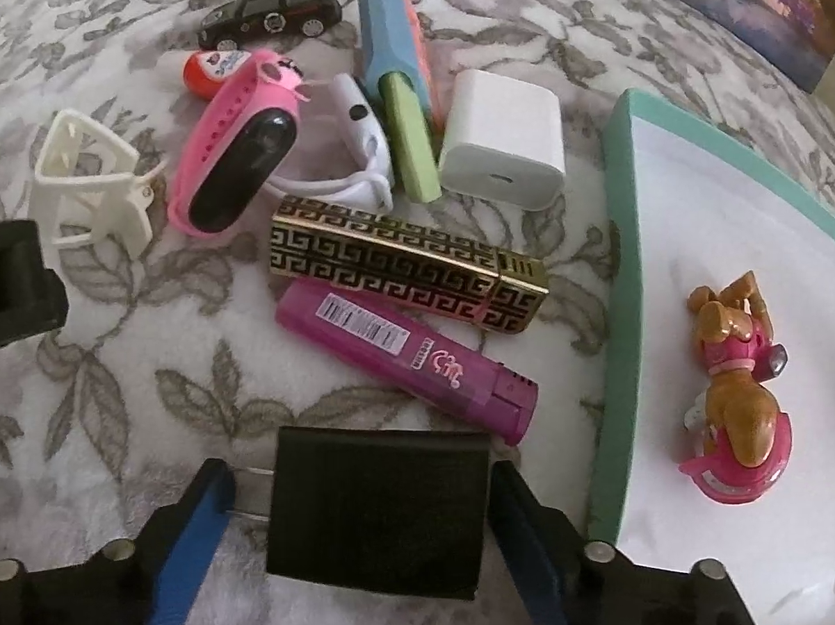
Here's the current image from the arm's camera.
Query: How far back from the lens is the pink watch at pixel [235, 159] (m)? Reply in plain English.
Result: The pink watch at pixel [235, 159] lies at roughly 0.110m from the camera.
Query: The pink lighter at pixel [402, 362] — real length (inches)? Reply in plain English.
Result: At full length, the pink lighter at pixel [402, 362] measures close to 3.1in.
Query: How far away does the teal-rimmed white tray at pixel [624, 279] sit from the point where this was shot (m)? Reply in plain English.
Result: Seen from the camera, the teal-rimmed white tray at pixel [624, 279] lies at a depth of 0.114m.
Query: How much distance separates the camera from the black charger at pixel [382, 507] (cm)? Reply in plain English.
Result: The range from the camera to the black charger at pixel [382, 507] is 9.4cm.
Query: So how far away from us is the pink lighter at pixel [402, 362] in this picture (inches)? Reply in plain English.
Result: The range from the camera to the pink lighter at pixel [402, 362] is 4.6in.
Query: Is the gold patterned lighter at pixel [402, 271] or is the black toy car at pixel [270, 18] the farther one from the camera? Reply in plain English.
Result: As for the gold patterned lighter at pixel [402, 271] and the black toy car at pixel [270, 18], the farther away is the black toy car.
